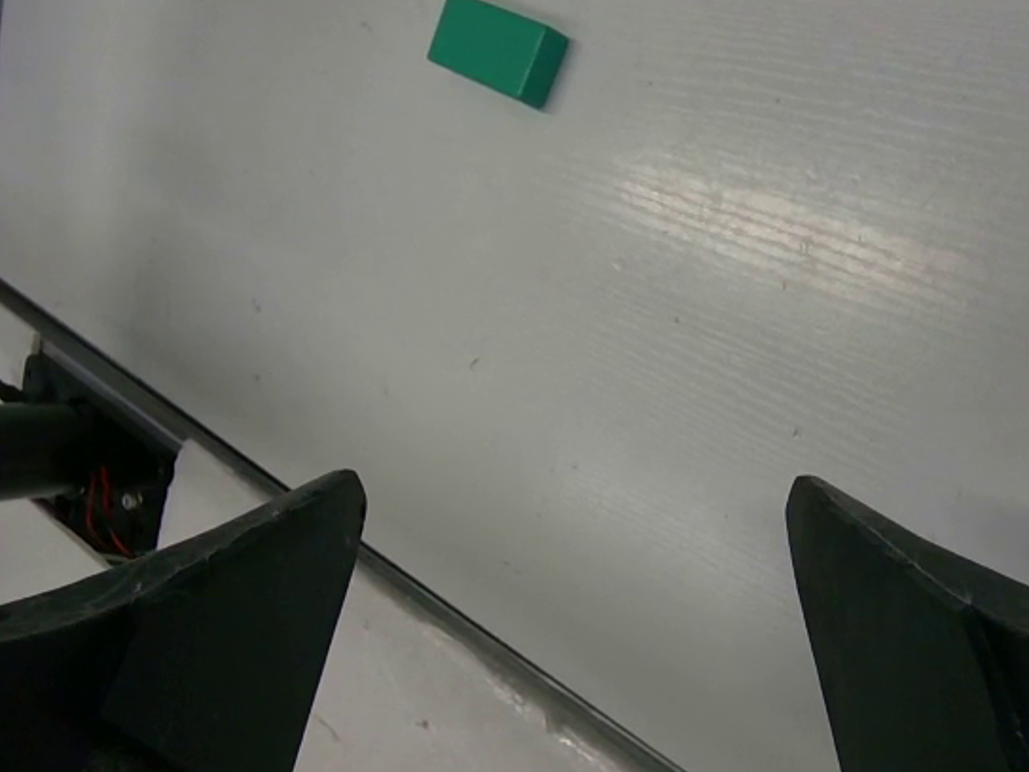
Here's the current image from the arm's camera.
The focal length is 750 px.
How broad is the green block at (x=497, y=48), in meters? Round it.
roughly 0.03 meters
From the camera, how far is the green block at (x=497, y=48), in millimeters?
roughly 298 millimeters
